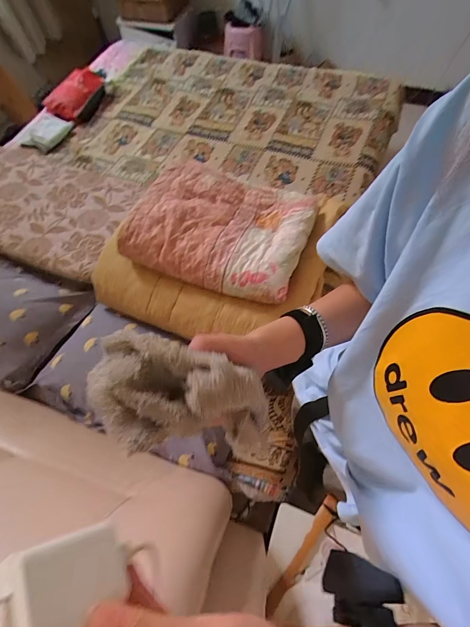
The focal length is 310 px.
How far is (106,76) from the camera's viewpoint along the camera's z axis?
1.92 meters

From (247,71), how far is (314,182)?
1232mm

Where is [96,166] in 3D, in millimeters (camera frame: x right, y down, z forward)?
(-716, -763, 1586)

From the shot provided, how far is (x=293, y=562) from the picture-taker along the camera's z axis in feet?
2.50

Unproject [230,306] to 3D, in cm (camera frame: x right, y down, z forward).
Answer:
(-1.3, -1.9, 85.5)

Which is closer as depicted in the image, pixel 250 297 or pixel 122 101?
pixel 250 297

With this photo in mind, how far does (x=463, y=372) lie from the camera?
8.21 inches

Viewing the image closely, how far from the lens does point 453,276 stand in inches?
8.59

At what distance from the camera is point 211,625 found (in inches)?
6.61

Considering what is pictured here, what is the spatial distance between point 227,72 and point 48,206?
158.3cm

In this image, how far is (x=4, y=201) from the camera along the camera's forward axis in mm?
1204

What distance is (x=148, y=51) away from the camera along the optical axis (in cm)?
219.8

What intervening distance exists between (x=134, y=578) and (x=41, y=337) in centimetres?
97.1

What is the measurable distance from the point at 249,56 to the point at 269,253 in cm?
209.9

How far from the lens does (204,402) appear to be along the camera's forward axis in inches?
8.57

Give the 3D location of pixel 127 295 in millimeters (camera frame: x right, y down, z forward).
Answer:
(-335, -55, 954)

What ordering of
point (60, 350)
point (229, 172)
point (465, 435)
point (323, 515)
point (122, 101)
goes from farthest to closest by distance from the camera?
point (122, 101) → point (229, 172) → point (60, 350) → point (323, 515) → point (465, 435)

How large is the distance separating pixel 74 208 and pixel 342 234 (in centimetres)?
116.2

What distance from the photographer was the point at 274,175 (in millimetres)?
1423

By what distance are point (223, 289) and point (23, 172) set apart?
3.547ft

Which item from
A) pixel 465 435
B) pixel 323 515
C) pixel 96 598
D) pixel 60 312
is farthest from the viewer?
pixel 60 312

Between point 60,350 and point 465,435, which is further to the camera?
point 60,350

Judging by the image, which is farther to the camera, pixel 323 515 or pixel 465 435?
pixel 323 515
